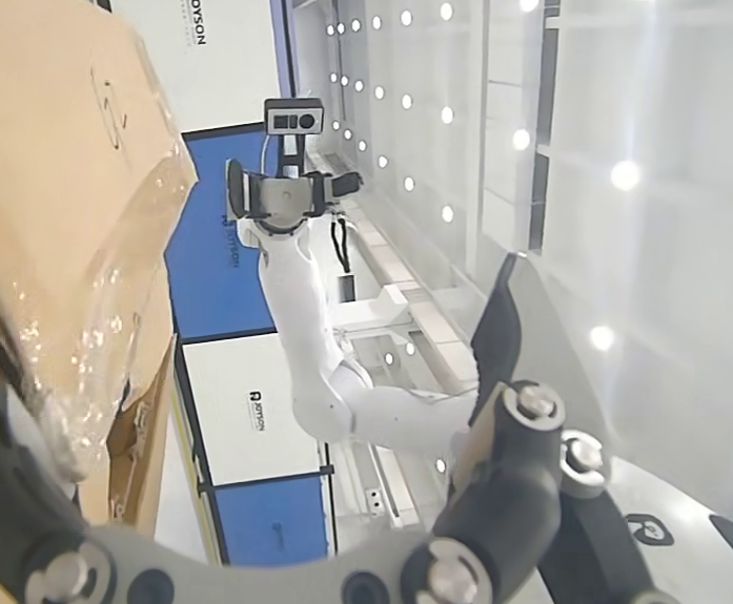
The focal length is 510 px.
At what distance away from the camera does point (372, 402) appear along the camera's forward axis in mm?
765

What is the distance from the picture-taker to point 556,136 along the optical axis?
514.3cm

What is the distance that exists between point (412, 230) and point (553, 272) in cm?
229.5

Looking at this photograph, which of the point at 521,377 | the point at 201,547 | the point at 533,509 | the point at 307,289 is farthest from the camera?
the point at 201,547

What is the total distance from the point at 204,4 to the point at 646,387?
16.085 feet

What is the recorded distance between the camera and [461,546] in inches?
2.68

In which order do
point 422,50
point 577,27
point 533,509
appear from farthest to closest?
point 422,50
point 577,27
point 533,509

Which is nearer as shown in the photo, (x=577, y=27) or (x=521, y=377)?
(x=521, y=377)

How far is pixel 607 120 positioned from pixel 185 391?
424.3 centimetres

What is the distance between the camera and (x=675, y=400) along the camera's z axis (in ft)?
16.202

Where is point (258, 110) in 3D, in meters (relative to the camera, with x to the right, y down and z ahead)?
(-0.636, -1.152, 2.891)

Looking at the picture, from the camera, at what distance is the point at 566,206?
531.1 centimetres

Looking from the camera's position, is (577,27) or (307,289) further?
(577,27)

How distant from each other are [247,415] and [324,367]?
3.359m

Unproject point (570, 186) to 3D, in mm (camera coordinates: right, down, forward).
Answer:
(1955, -1126, 5200)

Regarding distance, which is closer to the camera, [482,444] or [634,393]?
[482,444]

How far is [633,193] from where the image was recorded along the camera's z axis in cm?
468.6

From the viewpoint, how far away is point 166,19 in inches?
98.68

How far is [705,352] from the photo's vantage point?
4.600 metres

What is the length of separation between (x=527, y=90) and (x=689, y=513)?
541.5cm

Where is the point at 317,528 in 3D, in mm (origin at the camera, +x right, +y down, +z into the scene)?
(-408, 1837, 4284)

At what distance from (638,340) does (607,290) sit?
511mm

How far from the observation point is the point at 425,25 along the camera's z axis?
6047mm
